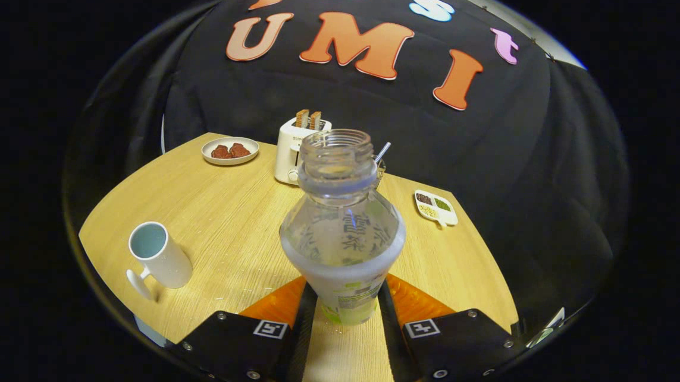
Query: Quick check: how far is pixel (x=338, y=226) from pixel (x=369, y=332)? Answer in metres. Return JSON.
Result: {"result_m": 0.273}
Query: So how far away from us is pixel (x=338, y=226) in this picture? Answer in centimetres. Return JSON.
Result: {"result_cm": 7.9}
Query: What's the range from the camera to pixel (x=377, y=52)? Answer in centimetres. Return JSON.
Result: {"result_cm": 49.0}
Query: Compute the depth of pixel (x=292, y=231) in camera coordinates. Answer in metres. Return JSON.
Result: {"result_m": 0.087}
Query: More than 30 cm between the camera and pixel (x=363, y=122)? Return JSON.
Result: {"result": true}
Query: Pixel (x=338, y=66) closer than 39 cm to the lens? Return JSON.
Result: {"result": false}
